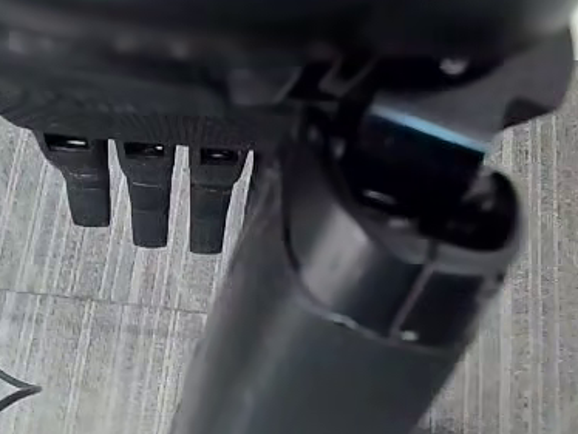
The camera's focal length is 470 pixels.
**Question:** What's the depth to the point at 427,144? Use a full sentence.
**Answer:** Measured from the camera, the point at 427,144 is 5.8 cm away.

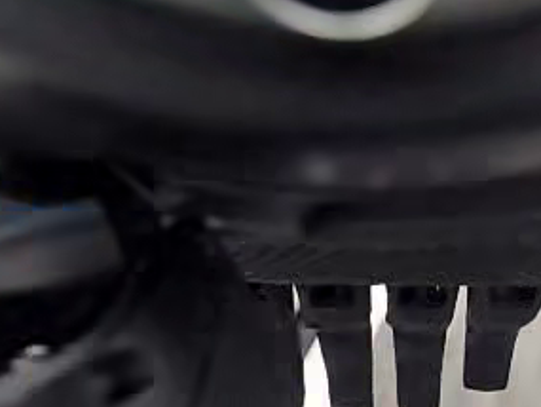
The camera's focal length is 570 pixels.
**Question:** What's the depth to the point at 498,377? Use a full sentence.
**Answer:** Measured from the camera, the point at 498,377 is 15.5 cm away.

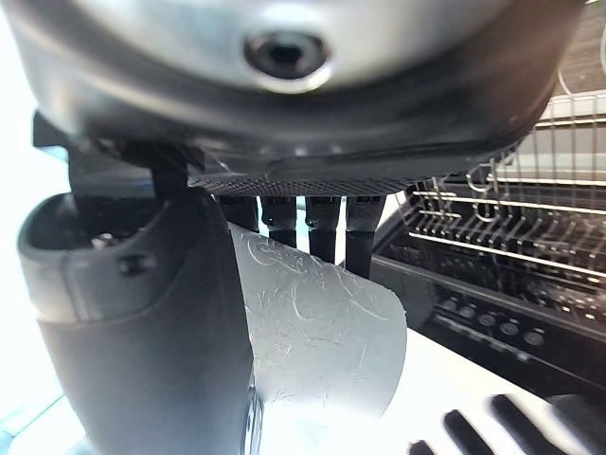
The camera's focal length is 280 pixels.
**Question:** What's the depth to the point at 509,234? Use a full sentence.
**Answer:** Measured from the camera, the point at 509,234 is 39.5 cm away.

